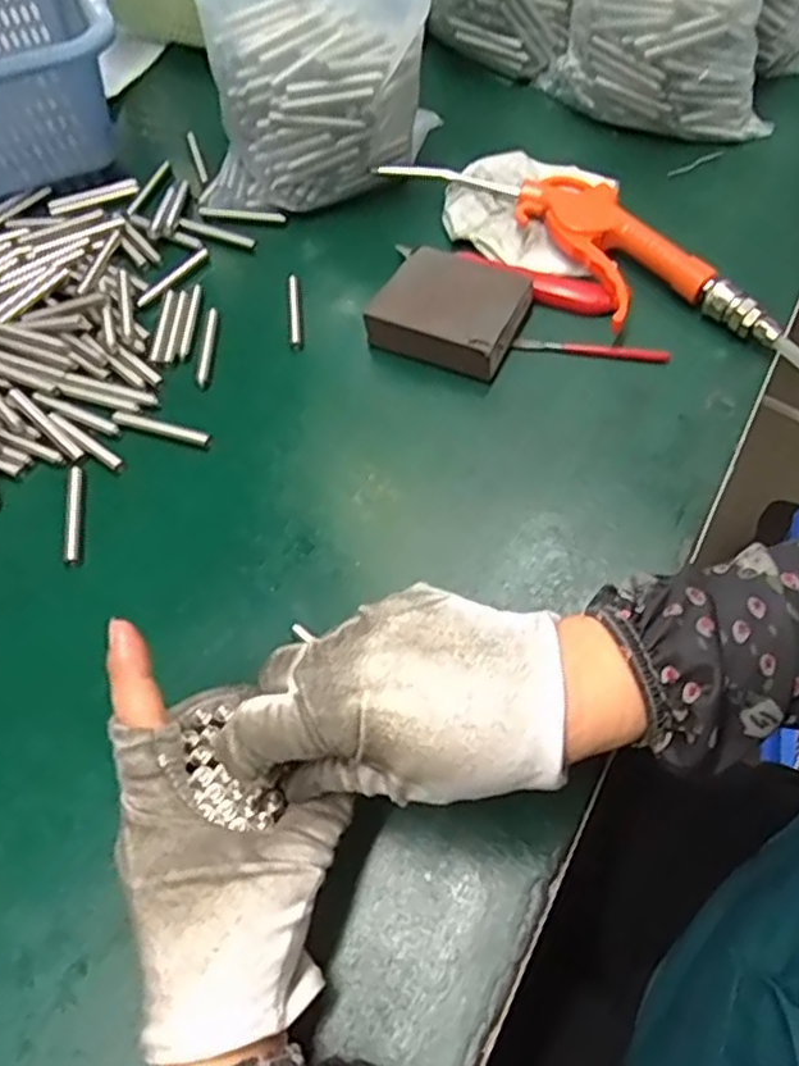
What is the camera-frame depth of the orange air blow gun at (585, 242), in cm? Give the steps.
Opposite edges: (377, 168), (781, 339)
Physical span across the line of sight ≈ 28.0 cm
Apparent span = √((781 − 377)² + (339 − 168)²) = 439 px
Focal length ≈ 790 px
Distance from the camera = focal length × physical span ÷ apparent span = 790 × 28.0 ÷ 439 = 50.4 cm
